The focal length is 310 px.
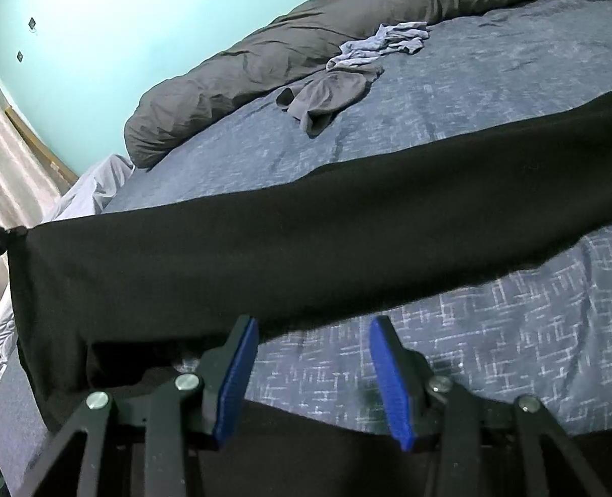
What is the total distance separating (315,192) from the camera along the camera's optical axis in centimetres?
19.5

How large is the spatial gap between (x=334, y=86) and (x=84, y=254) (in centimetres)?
45.0

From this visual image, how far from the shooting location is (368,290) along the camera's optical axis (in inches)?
7.07

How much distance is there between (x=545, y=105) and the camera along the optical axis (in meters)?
0.22

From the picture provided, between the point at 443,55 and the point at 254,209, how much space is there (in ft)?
1.57

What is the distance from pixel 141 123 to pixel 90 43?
72.8 centimetres

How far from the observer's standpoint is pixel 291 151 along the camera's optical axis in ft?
1.43

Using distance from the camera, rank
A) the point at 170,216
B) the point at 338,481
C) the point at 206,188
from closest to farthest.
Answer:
the point at 338,481 → the point at 170,216 → the point at 206,188

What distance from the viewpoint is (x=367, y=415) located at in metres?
0.15

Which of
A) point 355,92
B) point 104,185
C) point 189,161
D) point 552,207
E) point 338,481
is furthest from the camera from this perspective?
point 104,185

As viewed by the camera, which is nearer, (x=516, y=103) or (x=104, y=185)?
(x=516, y=103)

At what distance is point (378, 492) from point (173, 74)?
1.45 m

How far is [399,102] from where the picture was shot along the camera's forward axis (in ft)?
1.24

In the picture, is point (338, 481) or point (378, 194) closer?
point (338, 481)

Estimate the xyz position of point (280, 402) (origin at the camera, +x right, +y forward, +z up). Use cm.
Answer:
(-1.6, 17.8, -9.7)

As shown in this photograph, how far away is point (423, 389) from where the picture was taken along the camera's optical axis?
0.250ft

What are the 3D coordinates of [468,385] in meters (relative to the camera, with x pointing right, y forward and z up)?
(0.079, 0.127, -0.068)

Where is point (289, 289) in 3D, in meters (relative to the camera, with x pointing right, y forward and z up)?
(-0.010, 0.197, -0.026)

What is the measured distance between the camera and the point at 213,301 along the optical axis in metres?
0.21

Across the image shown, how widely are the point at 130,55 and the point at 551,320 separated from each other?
1.59m

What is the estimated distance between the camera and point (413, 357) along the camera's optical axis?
0.09m

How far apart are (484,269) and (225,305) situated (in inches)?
6.62

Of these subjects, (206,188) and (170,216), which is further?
(206,188)
